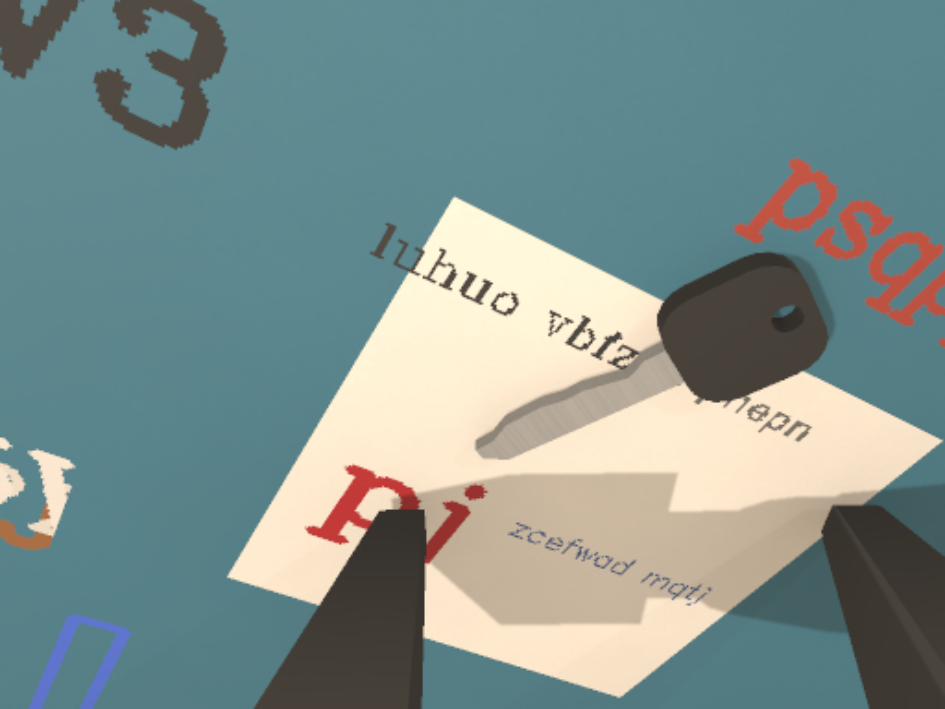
the key seen at x=694, y=349 sideways correction:
Right: 0.5 centimetres
